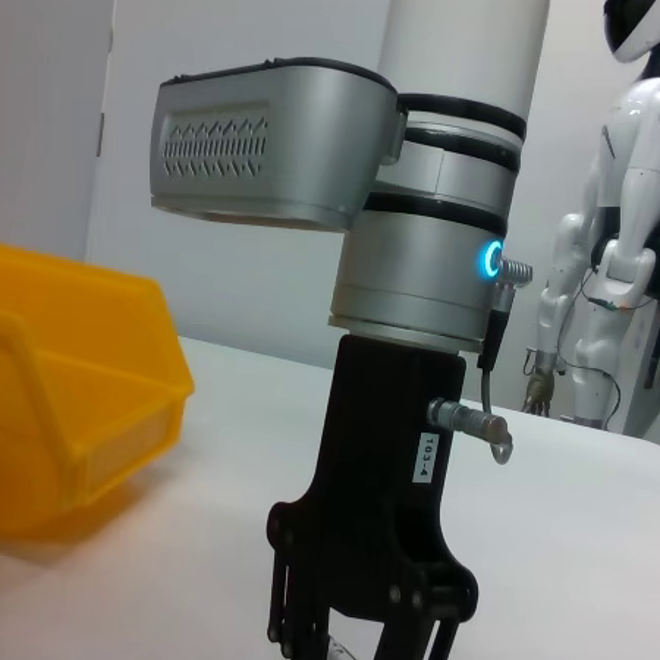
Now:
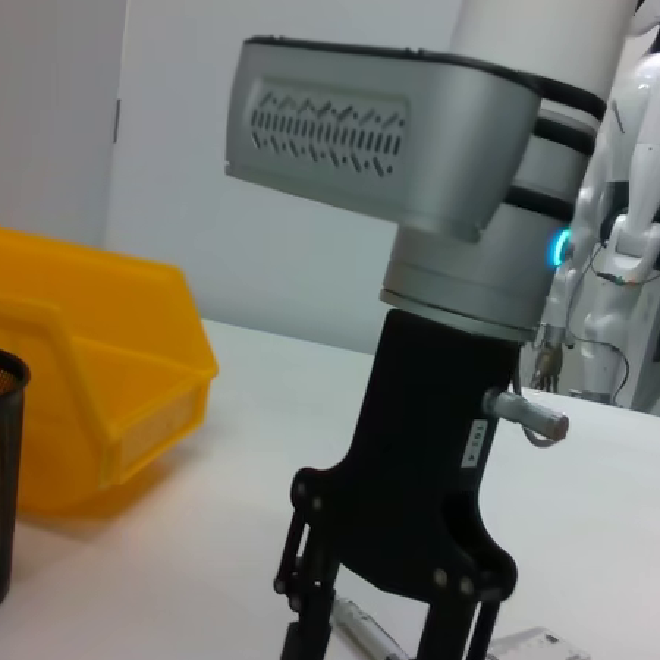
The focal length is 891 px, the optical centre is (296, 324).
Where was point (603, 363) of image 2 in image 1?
[594, 389]
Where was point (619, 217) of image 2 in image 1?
[610, 243]
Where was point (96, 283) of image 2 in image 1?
[68, 296]
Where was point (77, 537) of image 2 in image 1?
[38, 561]
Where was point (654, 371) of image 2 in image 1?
[646, 398]
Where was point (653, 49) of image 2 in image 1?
[644, 75]
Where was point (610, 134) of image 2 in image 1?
[602, 159]
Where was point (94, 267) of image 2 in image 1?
[67, 279]
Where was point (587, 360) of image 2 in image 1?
[578, 385]
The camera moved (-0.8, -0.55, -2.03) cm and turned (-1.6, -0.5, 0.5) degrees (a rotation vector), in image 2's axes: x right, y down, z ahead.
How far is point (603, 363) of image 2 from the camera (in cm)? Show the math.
Same point in image 1: (594, 389)
Lens distortion: small
With the camera's turn undone = (594, 389) rotated by (1.6, 0.5, -0.5) degrees = (603, 362)
Shift in y = 362 - 363 = -1 px, too small to triangulate
Estimated depth ~ 195.9 cm
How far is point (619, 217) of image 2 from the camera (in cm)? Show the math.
Same point in image 1: (610, 243)
Lens distortion: small
With the camera's turn undone = (610, 243) rotated by (1.6, 0.5, -0.5) degrees = (619, 215)
Shift in y = 215 - 217 = -2 px, too small to triangulate
Estimated depth ~ 197.3 cm
